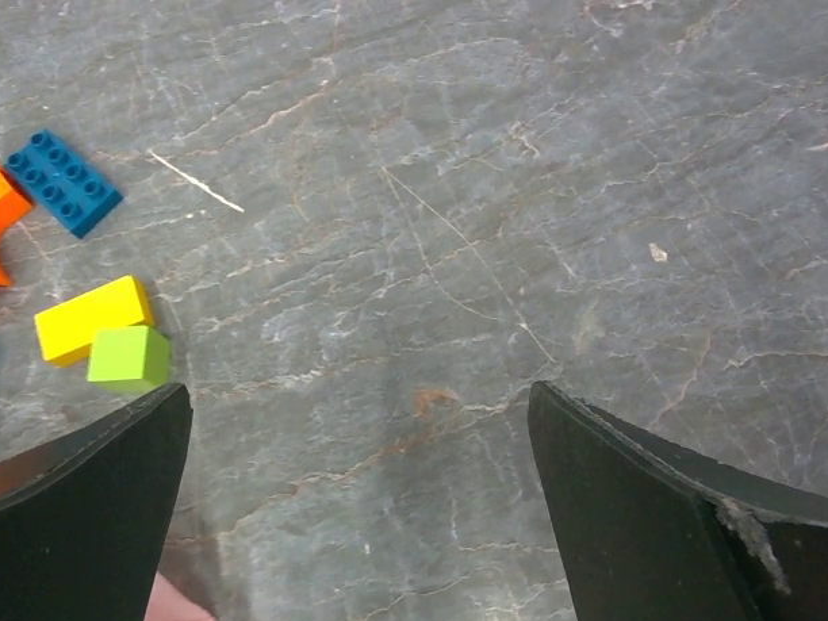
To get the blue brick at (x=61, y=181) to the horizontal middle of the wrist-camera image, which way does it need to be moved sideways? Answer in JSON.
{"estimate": "right"}

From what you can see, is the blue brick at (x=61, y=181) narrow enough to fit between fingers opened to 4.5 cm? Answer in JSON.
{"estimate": true}

